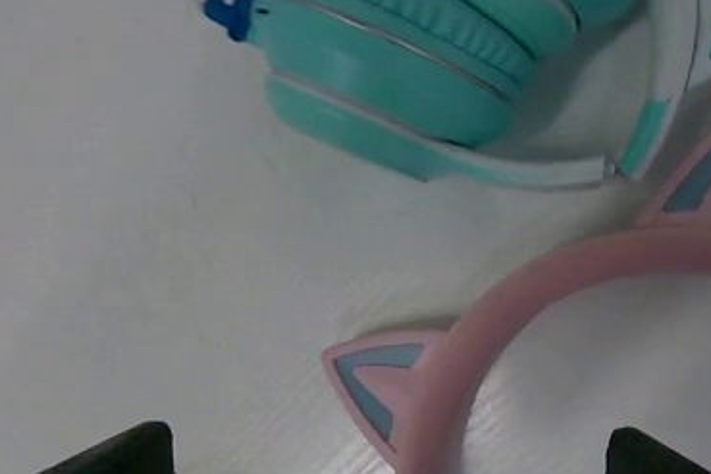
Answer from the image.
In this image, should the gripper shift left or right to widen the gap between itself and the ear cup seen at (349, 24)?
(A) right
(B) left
A
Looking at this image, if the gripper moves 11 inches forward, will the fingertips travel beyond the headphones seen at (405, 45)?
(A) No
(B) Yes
B
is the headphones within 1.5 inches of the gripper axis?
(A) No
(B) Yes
B
